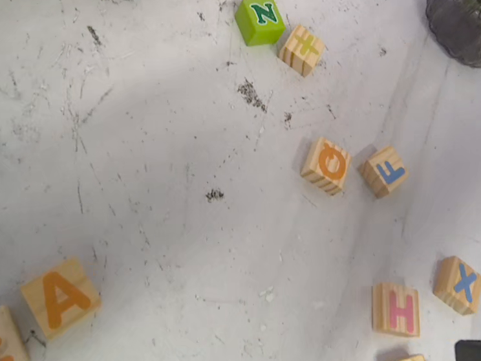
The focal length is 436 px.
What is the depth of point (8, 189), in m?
0.245
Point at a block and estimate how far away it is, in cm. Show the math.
Location: (58, 297)
Endpoints: (46, 272), (76, 323)
Size in the image = sqrt((76 - 46)**2 + (323 - 272)**2) = 59 px
Physical size ~ 2.9 cm
Depth = focal length * physical size / size in the image = 436 * 2.9 / 59 = 21.4 cm
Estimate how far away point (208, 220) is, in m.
0.285
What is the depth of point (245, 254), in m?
0.287
